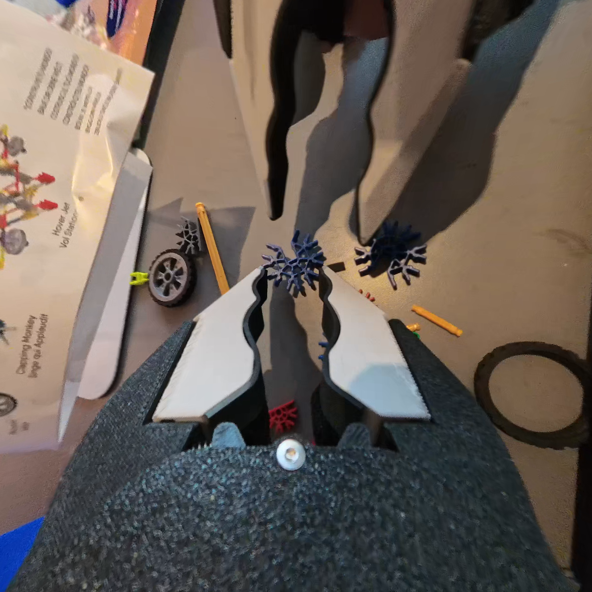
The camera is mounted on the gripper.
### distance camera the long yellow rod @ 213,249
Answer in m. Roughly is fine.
About 0.18 m.

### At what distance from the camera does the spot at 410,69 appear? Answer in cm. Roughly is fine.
About 7 cm.

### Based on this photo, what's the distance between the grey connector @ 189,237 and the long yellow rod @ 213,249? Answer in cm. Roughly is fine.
About 3 cm.

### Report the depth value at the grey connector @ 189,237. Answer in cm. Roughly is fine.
About 19 cm.

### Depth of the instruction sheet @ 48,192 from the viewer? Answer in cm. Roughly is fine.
About 10 cm.

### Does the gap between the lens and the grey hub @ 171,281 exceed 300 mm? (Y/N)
N.

